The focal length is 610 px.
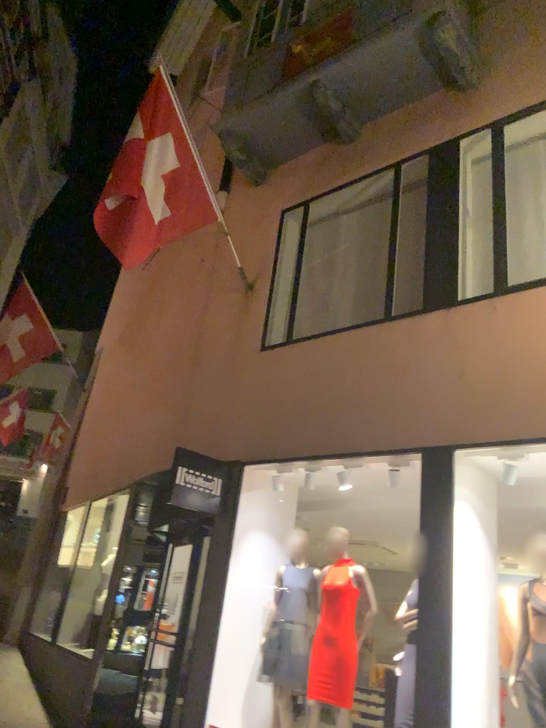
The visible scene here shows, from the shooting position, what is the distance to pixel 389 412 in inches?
176

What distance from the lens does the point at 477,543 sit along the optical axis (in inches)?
159

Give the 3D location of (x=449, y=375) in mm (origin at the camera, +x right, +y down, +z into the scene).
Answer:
(1251, 134, 4270)

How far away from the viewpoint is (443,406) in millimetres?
4215

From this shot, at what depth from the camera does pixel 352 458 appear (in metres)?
4.57

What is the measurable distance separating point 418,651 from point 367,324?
8.02 feet

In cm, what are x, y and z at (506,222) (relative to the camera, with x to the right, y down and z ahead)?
(173, -100, 448)

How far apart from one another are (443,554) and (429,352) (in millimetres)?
1423

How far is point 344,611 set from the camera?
4.35m

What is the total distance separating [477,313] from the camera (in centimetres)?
435

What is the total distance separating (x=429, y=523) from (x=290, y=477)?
4.39ft

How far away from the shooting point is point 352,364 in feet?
15.9

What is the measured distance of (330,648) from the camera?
14.2 ft

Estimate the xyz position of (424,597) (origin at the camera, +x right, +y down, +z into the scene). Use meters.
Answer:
(0.95, 1.50, 3.77)

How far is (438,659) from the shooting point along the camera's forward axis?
3.58m
